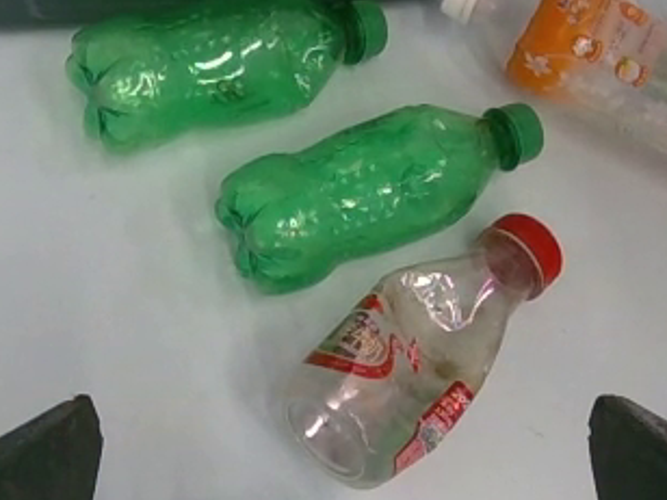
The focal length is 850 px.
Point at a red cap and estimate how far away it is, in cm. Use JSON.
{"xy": [533, 237], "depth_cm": 39.4}
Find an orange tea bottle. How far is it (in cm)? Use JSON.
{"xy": [568, 40], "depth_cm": 41.3}
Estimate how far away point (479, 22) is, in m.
0.446
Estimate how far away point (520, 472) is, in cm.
39.3
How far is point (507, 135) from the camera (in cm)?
40.9
